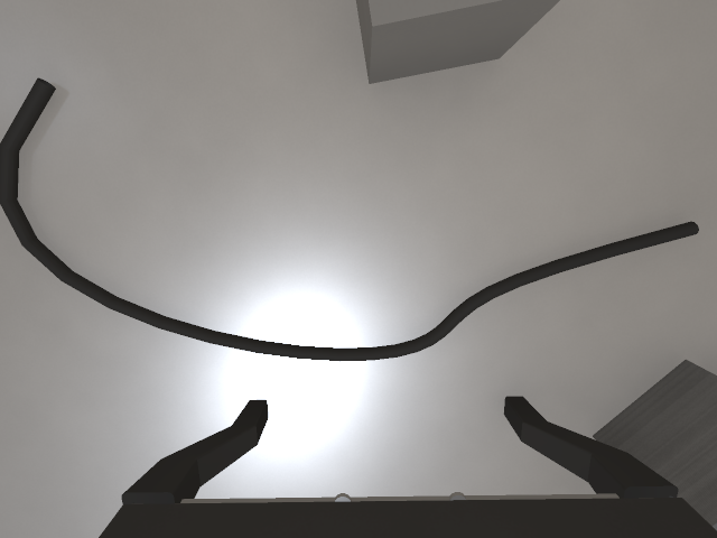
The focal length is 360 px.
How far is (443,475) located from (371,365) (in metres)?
0.069

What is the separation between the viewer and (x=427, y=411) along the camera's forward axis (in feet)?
0.557

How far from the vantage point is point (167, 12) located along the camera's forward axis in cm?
13.4

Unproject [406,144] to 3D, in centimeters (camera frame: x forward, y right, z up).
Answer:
(14.4, 1.9, 5.0)

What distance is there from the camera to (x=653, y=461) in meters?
0.144

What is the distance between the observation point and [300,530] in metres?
0.094

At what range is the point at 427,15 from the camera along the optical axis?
89mm

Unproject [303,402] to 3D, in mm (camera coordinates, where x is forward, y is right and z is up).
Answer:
(170, -26, -64)

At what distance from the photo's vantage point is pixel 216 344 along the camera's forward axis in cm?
15.8

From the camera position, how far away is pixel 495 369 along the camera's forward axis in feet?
0.540

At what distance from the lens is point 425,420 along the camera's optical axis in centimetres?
17.1

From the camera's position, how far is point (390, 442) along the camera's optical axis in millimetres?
174

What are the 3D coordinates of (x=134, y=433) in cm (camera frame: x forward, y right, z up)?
(17.4, -10.9, -8.0)
